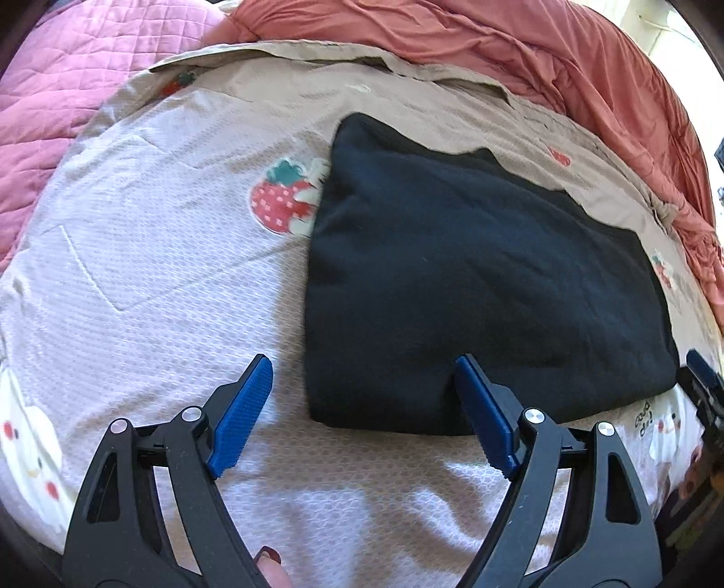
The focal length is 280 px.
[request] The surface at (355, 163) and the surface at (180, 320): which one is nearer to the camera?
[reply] surface at (180, 320)
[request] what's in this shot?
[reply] A piece of black cloth lies on a pale bed cover printed with strawberries, with pink bedding behind it and gripper fingers with blue pads in front.
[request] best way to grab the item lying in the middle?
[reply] Pinch it by an edge and lift slowly so the bedding underneath doesn't come up with it.
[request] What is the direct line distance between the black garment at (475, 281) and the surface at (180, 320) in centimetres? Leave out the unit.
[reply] 16
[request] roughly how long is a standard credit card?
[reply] About 8.6 cm long.
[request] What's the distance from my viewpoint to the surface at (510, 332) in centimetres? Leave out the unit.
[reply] 13
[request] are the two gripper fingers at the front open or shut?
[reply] They're open, with a wide gap between them.
